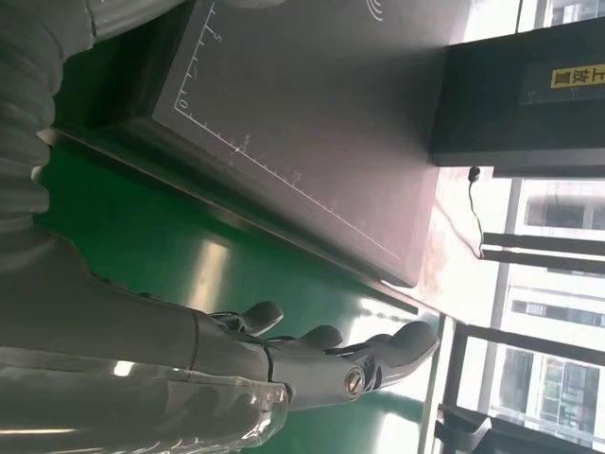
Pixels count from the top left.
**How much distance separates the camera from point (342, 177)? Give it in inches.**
13.1

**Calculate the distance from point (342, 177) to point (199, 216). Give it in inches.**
4.6

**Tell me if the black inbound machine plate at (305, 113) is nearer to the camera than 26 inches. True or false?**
True

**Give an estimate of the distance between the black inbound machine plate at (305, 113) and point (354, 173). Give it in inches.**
3.0

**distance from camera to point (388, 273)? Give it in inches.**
16.4

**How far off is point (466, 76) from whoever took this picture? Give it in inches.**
18.4

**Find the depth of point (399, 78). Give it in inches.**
15.7

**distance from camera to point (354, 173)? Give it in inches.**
13.6

